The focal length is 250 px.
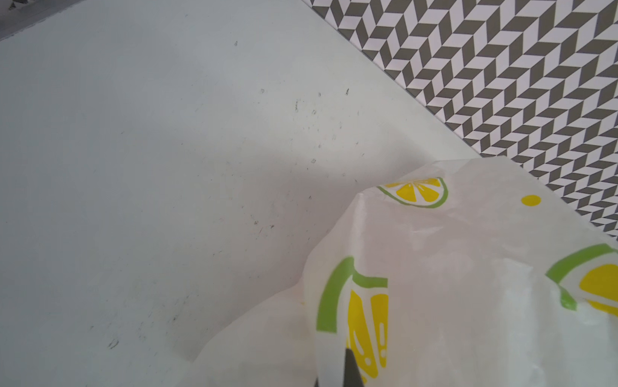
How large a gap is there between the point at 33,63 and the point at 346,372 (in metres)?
0.296

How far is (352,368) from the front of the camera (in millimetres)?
75

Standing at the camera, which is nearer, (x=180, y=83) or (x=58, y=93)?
(x=58, y=93)

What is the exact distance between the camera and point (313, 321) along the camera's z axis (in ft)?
0.311

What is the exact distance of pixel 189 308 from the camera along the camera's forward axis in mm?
186

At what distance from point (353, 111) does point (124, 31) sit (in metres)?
0.255

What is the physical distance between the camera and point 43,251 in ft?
0.558

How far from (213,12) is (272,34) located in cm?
7.1

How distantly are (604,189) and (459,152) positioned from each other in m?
0.298

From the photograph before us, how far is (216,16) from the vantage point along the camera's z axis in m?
0.321

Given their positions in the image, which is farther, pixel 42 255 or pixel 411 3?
pixel 411 3

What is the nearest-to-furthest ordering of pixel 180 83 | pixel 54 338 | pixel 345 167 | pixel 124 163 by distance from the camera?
pixel 54 338 → pixel 124 163 → pixel 180 83 → pixel 345 167

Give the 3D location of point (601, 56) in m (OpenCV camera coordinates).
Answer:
(0.395, -0.175, 0.330)

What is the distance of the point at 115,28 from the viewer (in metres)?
0.258

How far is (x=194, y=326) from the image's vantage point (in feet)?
0.599

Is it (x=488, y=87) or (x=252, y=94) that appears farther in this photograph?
(x=488, y=87)

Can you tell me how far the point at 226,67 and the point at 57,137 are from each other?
15.9cm

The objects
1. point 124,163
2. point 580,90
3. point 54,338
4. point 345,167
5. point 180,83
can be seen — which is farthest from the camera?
point 580,90

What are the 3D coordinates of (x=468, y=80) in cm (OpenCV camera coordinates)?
(26.1, -17.1, 41.2)

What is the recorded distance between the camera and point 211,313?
19.0 cm

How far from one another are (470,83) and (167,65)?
16.89 inches

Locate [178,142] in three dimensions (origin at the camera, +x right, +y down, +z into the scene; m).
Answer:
(-0.113, -0.040, 0.236)

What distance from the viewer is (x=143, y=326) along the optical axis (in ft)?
0.565
